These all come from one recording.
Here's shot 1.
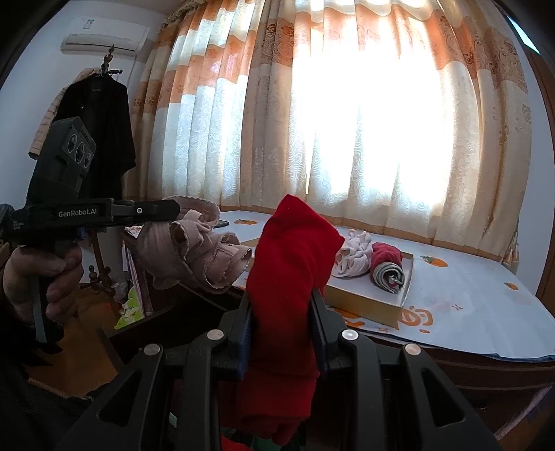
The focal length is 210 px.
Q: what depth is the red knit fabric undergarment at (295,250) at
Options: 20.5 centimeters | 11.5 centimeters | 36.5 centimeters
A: 11.5 centimeters
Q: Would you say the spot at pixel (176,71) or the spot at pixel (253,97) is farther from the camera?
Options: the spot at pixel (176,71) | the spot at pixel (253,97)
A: the spot at pixel (176,71)
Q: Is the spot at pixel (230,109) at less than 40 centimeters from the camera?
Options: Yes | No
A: No
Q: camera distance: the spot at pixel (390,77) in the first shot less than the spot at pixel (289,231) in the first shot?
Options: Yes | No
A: No
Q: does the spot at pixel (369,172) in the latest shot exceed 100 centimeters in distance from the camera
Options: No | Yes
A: No
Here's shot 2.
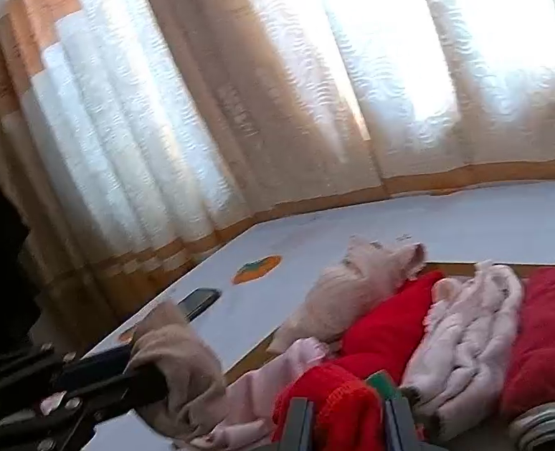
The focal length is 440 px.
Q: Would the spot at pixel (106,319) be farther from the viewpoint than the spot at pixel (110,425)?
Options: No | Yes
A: Yes
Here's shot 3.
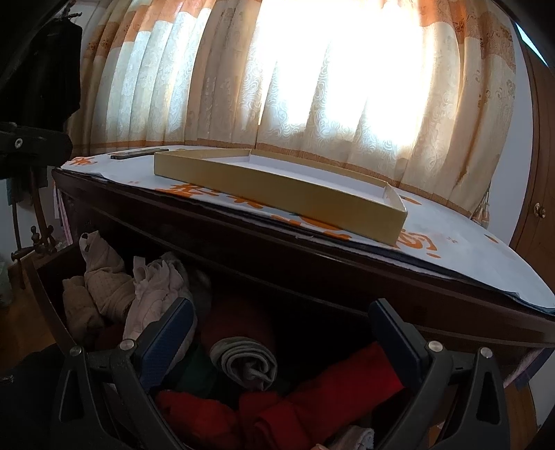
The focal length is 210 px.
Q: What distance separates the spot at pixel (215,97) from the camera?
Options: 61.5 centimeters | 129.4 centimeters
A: 61.5 centimeters
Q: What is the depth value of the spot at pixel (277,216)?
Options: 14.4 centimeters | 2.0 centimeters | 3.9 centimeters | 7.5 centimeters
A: 14.4 centimeters
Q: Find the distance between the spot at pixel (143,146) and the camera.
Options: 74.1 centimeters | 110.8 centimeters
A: 74.1 centimeters
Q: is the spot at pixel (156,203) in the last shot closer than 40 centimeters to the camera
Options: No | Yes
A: Yes
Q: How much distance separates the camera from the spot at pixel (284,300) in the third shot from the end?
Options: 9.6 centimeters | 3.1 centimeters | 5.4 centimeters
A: 9.6 centimeters
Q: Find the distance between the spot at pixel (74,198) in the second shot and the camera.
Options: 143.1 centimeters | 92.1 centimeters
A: 143.1 centimeters
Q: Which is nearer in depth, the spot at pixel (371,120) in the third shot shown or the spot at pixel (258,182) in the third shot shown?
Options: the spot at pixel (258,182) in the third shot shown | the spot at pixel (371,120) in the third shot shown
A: the spot at pixel (258,182) in the third shot shown
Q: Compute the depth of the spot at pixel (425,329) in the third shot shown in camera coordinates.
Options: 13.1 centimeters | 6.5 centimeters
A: 13.1 centimeters
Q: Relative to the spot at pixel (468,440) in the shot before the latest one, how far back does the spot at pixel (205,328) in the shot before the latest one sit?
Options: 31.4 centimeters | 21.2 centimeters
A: 31.4 centimeters
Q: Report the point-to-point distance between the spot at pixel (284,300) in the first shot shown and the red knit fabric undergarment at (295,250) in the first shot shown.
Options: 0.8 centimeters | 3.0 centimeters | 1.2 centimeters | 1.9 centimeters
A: 3.0 centimeters
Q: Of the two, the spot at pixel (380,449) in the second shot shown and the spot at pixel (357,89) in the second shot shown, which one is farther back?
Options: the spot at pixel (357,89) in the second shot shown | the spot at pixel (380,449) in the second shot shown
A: the spot at pixel (357,89) in the second shot shown
